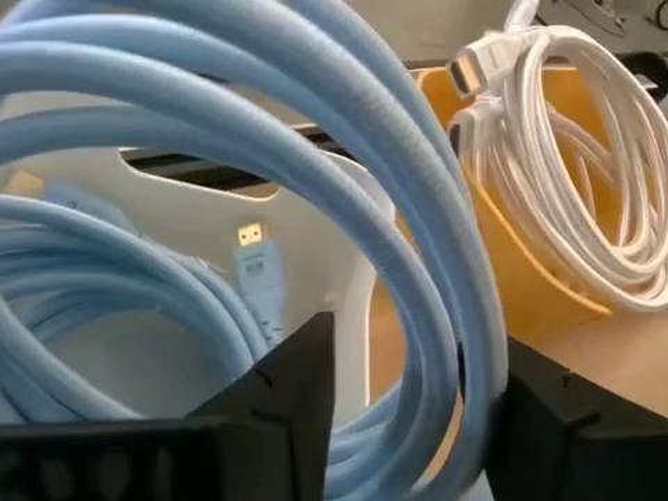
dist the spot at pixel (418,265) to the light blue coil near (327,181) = 20 millimeters
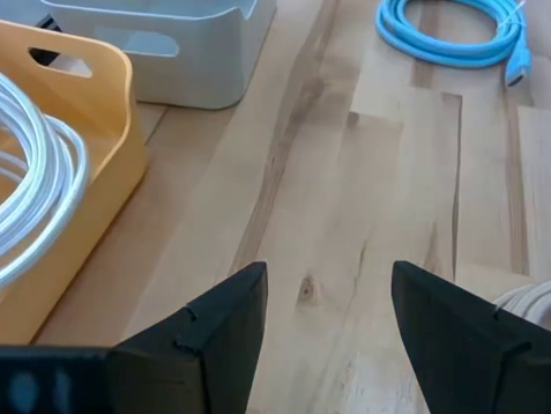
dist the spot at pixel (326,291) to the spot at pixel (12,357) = 209 millimeters
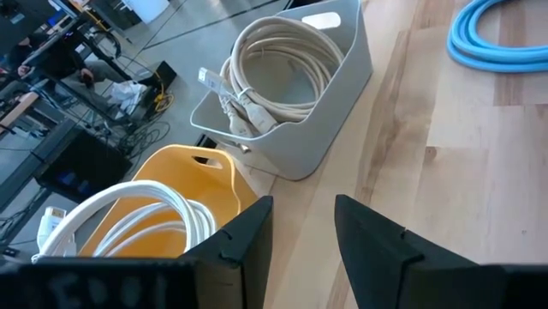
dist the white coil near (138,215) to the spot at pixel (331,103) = 230 millimeters
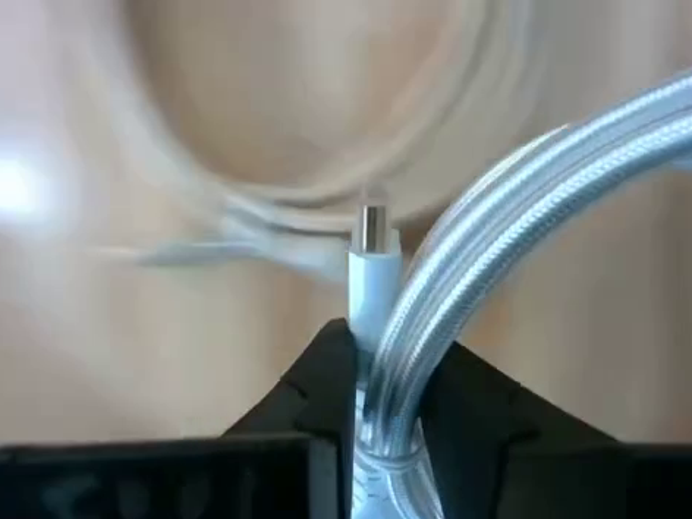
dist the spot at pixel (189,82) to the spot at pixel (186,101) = 7 millimeters
